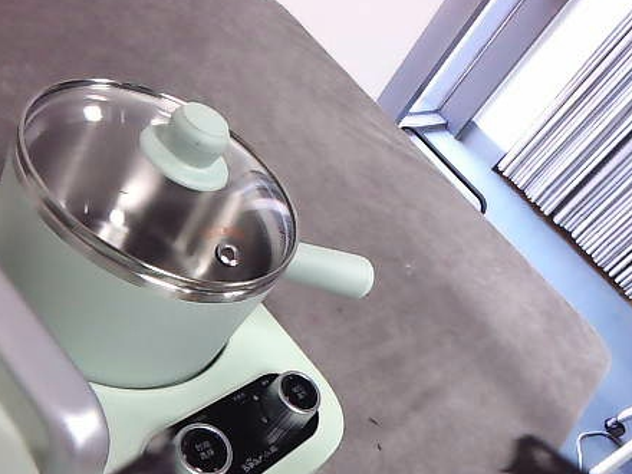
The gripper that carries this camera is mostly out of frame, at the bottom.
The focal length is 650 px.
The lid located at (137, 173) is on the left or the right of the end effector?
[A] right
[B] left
B
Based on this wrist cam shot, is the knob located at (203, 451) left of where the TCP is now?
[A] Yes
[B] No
A
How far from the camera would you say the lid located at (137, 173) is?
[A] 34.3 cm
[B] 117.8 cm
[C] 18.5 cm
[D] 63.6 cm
A
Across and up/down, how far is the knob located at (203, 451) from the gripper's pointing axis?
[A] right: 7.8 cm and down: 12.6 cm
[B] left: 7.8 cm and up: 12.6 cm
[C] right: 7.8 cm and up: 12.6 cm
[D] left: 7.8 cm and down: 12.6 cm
D
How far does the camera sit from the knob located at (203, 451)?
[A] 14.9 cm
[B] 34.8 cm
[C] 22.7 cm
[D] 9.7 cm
B
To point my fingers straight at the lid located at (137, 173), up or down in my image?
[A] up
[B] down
A
